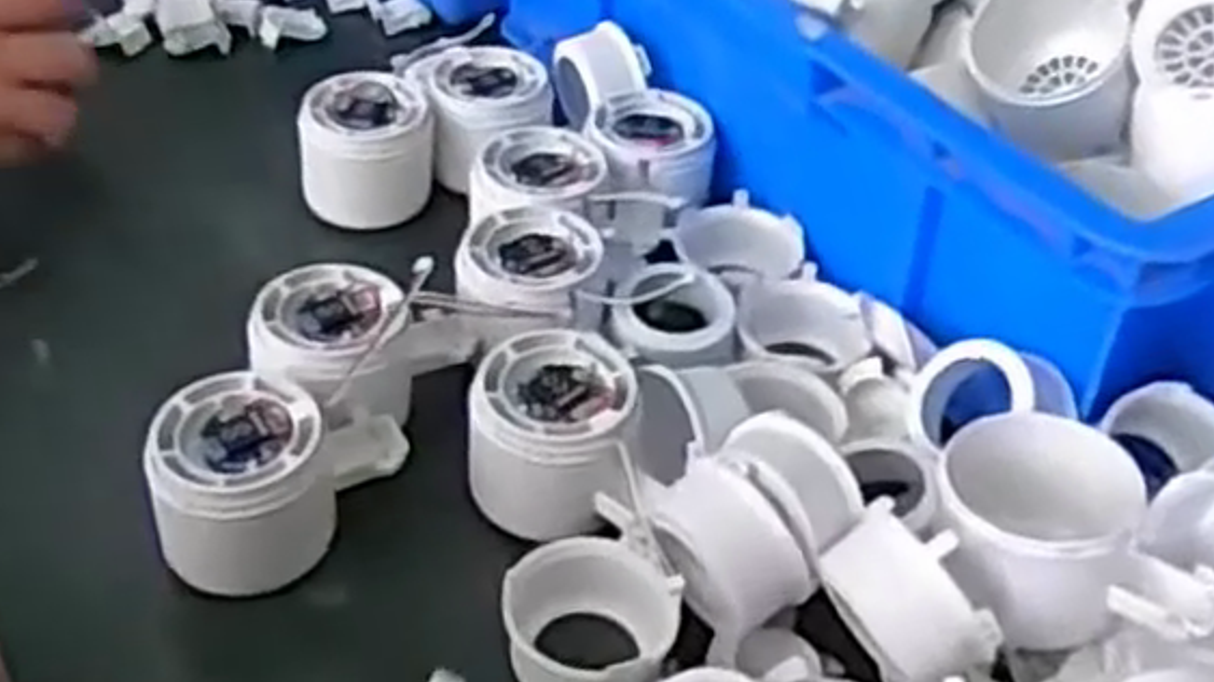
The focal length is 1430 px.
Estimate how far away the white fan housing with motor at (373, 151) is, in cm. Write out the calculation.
Edges: (365, 71), (365, 232)
True span ≈ 7.2 cm
Span in pixels = 232 - 71 = 161 px
Distance from the camera = focal length × true span / span in pixels = 1430 × 7.2 / 161 = 64.0 cm
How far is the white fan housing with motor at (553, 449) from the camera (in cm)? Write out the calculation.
Edges: (552, 329), (552, 541)
True span ≈ 7.4 cm
Span in pixels = 541 - 329 = 212 px
Distance from the camera = focal length × true span / span in pixels = 1430 × 7.4 / 212 = 49.9 cm
